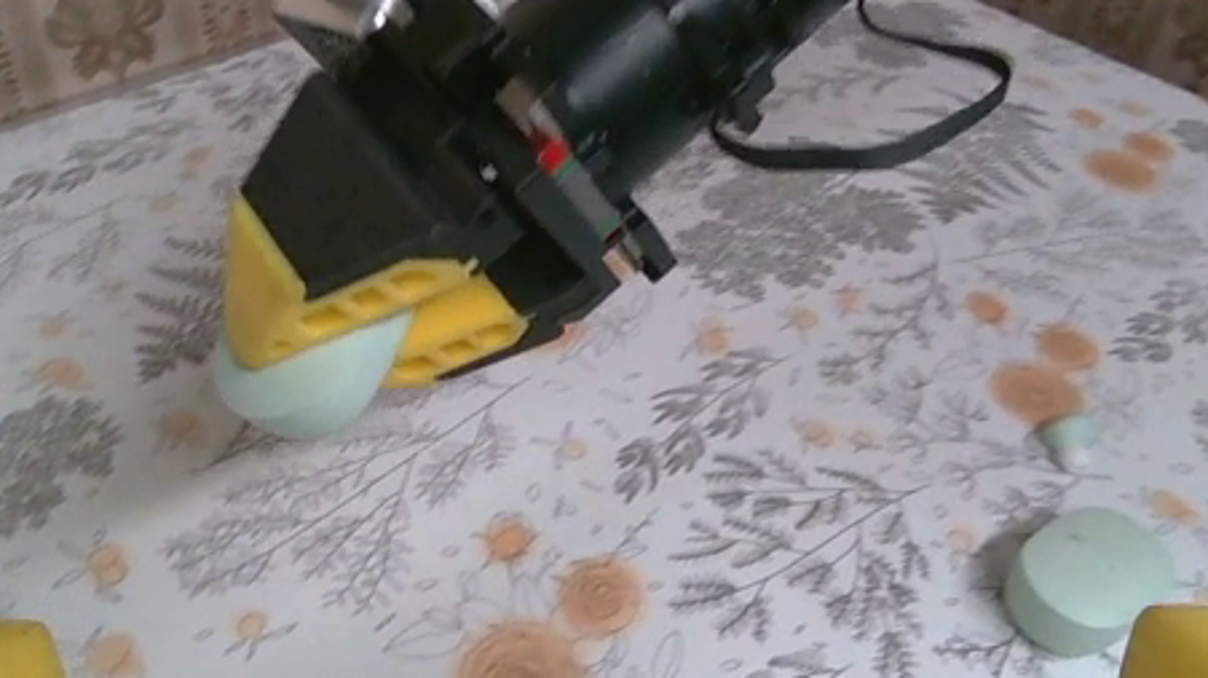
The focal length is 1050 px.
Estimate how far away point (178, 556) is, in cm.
35.4
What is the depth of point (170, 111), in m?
0.556
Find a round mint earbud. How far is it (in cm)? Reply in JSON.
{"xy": [1088, 574], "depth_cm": 35.0}
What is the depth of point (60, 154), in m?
0.518
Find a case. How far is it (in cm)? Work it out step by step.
Pixel: (306, 387)
Endpoints: (217, 392), (390, 369)
Size in the image = sqrt((390 - 217)^2 + (392 - 369)^2) = 175 px
Physical size ≈ 4.4 cm
Distance from the camera = focal length * physical size / size in the image = 1050 * 4.4 / 175 = 26.4 cm
